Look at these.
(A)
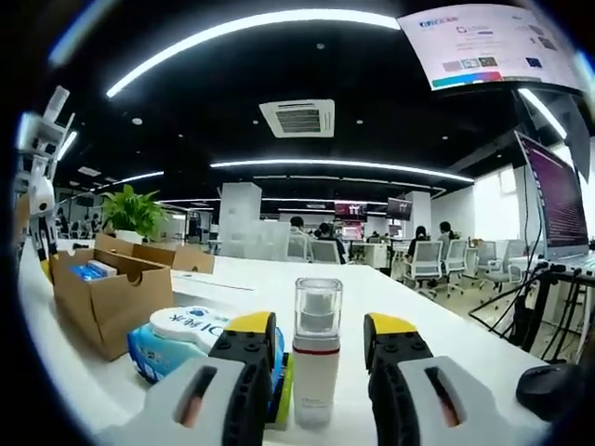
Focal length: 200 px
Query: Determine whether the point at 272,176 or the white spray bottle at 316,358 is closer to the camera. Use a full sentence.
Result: In the comparison between the point at 272,176 and the white spray bottle at 316,358, the closer to the camera is the white spray bottle at 316,358.
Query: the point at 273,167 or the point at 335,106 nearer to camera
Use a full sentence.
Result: Between the point at 273,167 and the point at 335,106, the one that comes first in depth is the point at 335,106.
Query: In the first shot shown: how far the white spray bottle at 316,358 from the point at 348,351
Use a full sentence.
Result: A straight line from the white spray bottle at 316,358 to the point at 348,351 would be 0.5 ft long.
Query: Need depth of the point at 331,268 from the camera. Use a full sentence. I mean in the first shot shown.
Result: The camera sees the point at 331,268 at a depth of 3.1 ft.
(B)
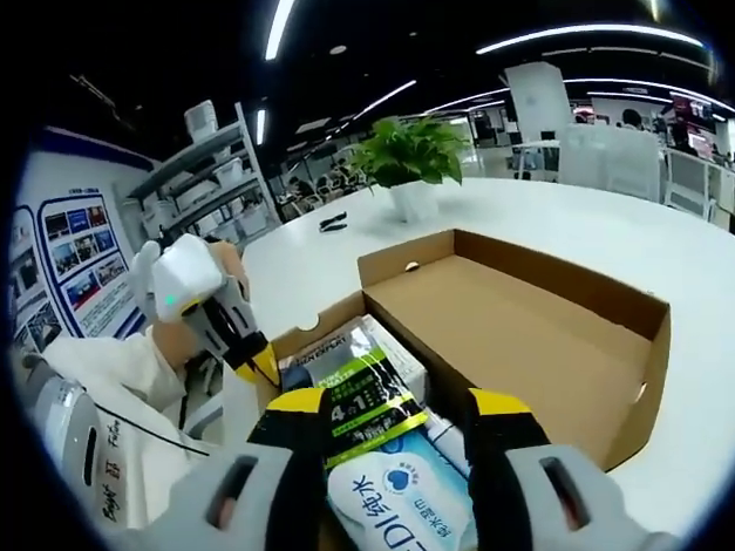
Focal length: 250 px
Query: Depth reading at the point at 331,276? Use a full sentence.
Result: The estimated depth of the point at 331,276 from the camera is 2.0 ft.
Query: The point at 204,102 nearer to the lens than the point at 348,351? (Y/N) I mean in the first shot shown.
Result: N
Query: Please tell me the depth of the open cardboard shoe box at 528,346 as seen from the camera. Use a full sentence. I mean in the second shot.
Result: The distance from the camera to the open cardboard shoe box at 528,346 is 0.5 ft.
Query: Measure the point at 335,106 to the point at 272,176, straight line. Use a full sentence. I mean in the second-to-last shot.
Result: The Euclidean distance from the point at 335,106 to the point at 272,176 measures 9.0 ft.
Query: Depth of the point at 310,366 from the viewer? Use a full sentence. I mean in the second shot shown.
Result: Looking through the camera, the point at 310,366 is about 0.8 ft away.
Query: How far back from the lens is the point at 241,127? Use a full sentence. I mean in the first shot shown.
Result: The point at 241,127 appears at a camera distance of 9.1 ft.
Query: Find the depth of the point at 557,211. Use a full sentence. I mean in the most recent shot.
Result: The point at 557,211 appears at a camera distance of 1.7 ft.
